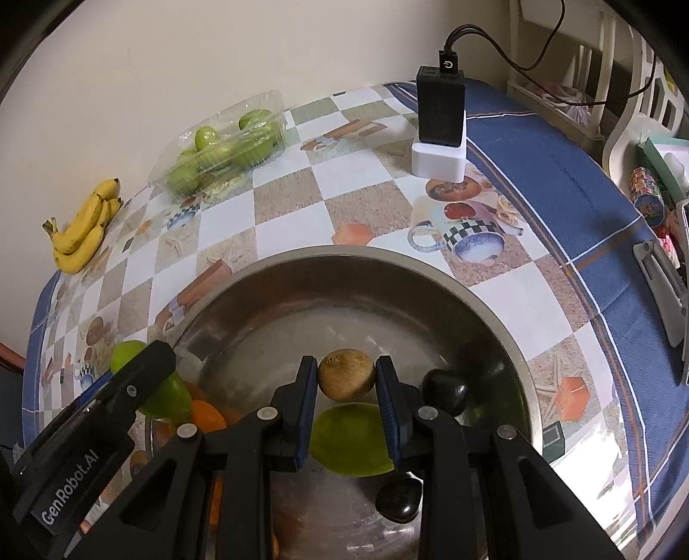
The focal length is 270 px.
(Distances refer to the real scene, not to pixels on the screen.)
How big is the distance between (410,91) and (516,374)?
1.332 ft

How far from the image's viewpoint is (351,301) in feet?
0.55

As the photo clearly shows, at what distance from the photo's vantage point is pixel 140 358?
96 mm

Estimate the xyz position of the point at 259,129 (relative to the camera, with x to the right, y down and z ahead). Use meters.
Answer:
(-0.091, -0.180, 0.234)

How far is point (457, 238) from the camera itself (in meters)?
0.18

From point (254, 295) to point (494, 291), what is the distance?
160 mm

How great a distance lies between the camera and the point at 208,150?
233 mm

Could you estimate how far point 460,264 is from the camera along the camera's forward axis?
17.0 cm

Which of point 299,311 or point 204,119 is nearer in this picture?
point 299,311

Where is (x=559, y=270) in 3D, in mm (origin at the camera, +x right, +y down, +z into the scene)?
(163, -20, 150)

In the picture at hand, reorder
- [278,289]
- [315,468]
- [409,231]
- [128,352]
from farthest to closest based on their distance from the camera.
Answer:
[409,231] > [278,289] > [315,468] > [128,352]

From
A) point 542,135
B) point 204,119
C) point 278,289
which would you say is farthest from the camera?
point 204,119

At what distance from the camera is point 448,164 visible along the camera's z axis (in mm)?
193

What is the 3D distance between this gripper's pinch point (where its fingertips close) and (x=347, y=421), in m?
0.03

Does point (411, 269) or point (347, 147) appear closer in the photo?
point (411, 269)

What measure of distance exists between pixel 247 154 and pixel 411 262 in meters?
0.23

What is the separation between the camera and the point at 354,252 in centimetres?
15.3

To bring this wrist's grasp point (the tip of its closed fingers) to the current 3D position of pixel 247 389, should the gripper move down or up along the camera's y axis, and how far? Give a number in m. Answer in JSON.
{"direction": "down", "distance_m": 0.026}

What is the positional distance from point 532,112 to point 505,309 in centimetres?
36.4

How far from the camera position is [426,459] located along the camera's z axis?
62mm

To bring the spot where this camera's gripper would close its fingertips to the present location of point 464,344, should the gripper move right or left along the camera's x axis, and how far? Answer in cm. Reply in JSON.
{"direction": "right", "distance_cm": 6.5}

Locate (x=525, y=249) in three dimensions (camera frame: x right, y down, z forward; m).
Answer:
(0.138, -0.035, 0.164)

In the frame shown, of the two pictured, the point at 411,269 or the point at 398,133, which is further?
the point at 398,133

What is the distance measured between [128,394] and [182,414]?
0.05 meters

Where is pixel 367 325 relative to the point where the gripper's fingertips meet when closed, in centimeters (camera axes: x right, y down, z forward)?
(1.4, -1.9, 3.3)

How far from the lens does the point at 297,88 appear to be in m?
0.32

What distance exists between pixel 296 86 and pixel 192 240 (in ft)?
0.97
